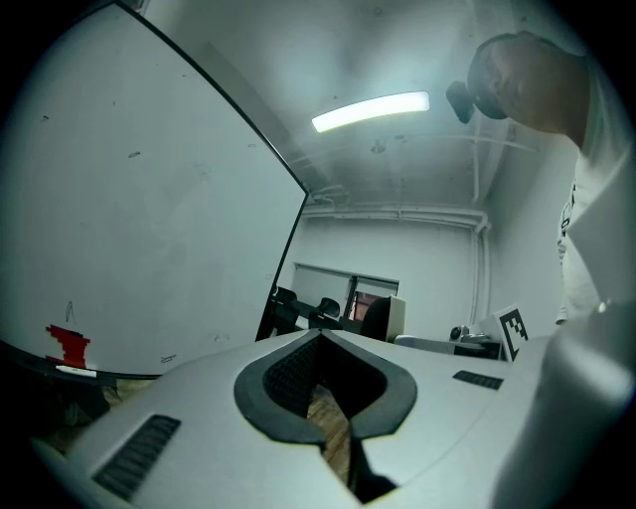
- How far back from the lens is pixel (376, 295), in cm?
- 239.2 cm.
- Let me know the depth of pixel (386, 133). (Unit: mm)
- 1772 mm.
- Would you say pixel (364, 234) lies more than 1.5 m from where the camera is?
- Yes.
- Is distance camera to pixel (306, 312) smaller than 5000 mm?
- Yes.
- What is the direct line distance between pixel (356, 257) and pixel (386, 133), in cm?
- 209.2 cm.
